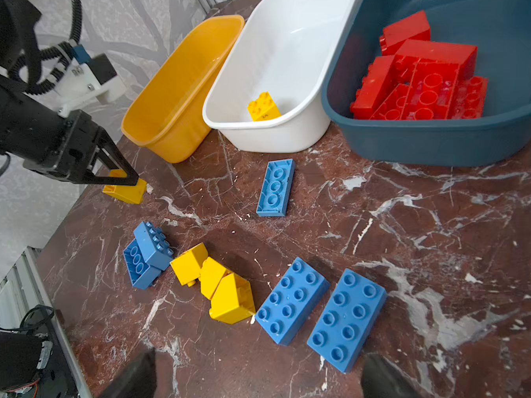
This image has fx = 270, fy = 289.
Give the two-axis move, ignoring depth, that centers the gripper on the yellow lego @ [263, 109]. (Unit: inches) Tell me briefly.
Roughly 0.5 inches right and 1.9 inches up.
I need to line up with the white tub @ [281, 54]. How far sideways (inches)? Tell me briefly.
My estimate is 1.9 inches right.
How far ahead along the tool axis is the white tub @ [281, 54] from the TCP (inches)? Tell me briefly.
About 16.5 inches, forward only.
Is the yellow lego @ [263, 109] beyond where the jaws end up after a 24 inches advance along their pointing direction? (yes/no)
no
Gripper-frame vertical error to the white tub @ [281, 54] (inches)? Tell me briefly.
Go 4.4 inches up.
